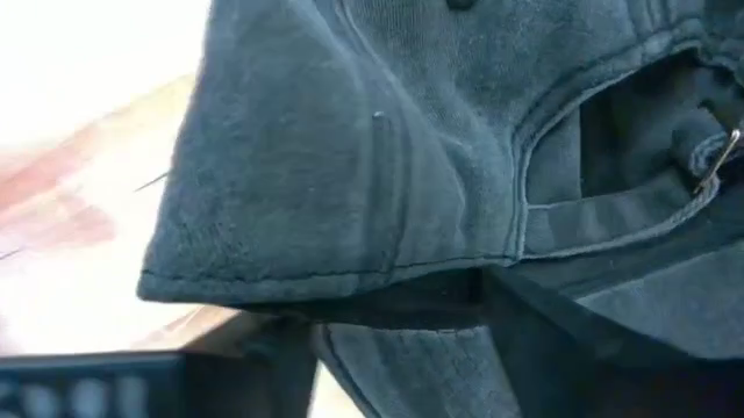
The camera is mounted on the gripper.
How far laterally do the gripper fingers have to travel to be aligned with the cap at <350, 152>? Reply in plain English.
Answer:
I need to move sideways to line up with the cap at <350, 152>, and the move is 0.6 inches to the left.
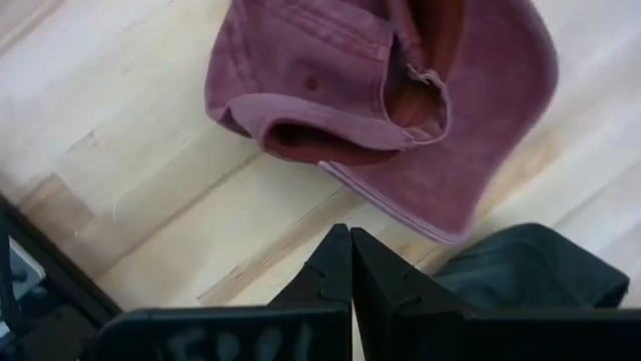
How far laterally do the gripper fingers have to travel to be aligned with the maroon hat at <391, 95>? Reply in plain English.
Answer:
I need to move sideways to line up with the maroon hat at <391, 95>, and the move is 1.3 inches to the right.
